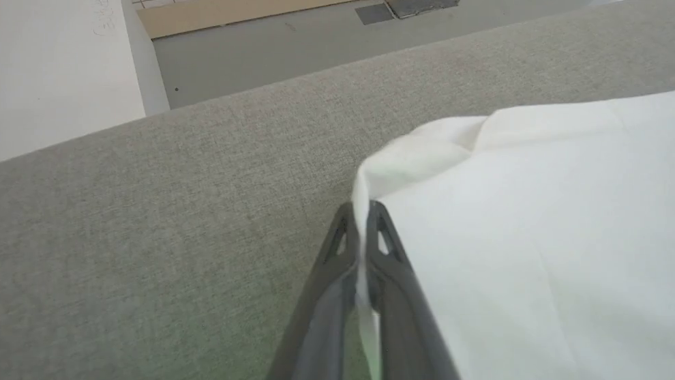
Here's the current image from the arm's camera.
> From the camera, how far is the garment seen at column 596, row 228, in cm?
14.6
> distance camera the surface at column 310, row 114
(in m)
0.165
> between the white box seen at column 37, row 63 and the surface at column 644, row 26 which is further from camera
white box seen at column 37, row 63
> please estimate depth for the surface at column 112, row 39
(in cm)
43.9
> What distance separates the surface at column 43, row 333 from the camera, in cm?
11.4
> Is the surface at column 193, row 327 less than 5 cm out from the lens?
No
